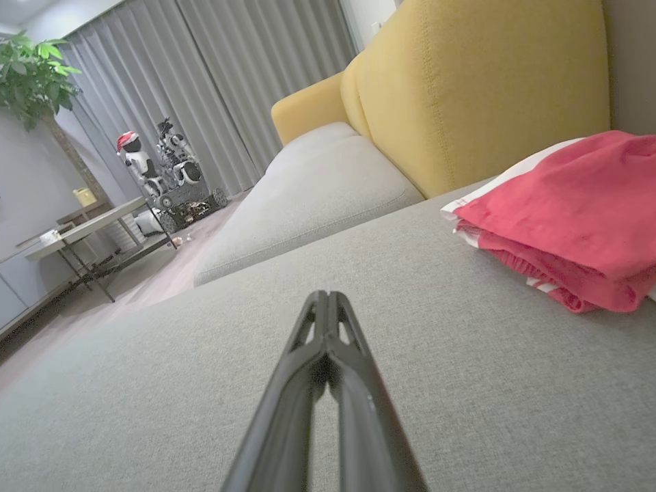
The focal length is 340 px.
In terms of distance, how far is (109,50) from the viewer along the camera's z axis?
133.44 inches

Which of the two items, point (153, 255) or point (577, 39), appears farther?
point (153, 255)

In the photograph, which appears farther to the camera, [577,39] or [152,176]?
[152,176]

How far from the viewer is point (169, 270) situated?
2.146m

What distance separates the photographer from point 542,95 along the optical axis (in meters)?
0.559

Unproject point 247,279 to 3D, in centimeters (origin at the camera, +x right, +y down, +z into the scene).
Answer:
(-11.5, 4.8, 47.8)

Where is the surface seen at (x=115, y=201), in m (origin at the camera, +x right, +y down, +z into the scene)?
(-2.259, -0.476, 3.590)

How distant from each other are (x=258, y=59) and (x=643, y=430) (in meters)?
3.913

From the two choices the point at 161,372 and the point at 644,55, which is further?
the point at 644,55

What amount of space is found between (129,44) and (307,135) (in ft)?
7.411

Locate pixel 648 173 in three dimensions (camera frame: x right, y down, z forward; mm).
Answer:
(219, -50, 229)

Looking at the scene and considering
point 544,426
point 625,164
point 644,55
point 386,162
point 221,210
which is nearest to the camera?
point 544,426

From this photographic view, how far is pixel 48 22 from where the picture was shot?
10.706 feet

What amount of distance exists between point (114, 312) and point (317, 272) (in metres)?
1.899

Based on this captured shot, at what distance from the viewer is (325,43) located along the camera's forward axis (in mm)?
3411

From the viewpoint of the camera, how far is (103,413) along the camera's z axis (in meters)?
0.316

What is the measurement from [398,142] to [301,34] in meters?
3.084

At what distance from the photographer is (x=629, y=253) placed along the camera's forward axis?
0.596 ft

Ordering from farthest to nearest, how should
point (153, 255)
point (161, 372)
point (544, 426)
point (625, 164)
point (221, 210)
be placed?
point (221, 210), point (153, 255), point (161, 372), point (625, 164), point (544, 426)

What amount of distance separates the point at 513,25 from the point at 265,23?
3.449m

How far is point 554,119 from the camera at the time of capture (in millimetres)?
573

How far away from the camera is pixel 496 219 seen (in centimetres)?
25.1

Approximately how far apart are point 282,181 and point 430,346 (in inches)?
39.00
